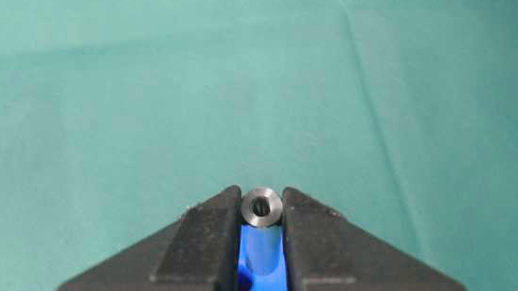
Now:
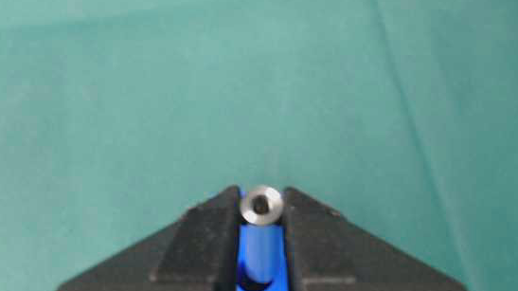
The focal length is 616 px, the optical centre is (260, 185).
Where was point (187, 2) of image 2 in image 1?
[177, 31]
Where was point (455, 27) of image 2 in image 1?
[423, 56]
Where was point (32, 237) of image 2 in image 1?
[31, 247]
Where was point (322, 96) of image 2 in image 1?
[301, 118]
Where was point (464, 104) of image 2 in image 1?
[431, 126]
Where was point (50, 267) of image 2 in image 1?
[48, 275]
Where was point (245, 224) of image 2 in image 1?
moved
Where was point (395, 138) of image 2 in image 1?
[368, 157]
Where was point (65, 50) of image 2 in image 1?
[63, 74]
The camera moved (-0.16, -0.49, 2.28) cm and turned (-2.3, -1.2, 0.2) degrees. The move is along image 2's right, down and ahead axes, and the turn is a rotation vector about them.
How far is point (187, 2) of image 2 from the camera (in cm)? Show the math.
In image 1: (177, 31)
Lens distortion: small
Corrected for the turn = (177, 31) rotated by (2.3, 1.2, -0.2) degrees = (189, 5)
Disparity in y = 5 - 2 = 3 px, too small to triangulate
Estimated depth ≈ 31.6 cm
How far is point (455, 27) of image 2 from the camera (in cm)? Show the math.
In image 1: (423, 56)
Lens distortion: small
Corrected for the turn = (423, 56) rotated by (2.3, 1.2, -0.2) degrees = (438, 29)
Disparity in x = 438 - 455 = -17 px
Pixels from centre = 438 - 260 = 178 px
Depth = (focal length × move right - pixels from centre × move ahead) / disparity = (616 × (-0.16) - 178 × 2.28) / (-17) = (-98.56 - 405.84) / (-17) = -504.4 / (-17) = 29.7 cm
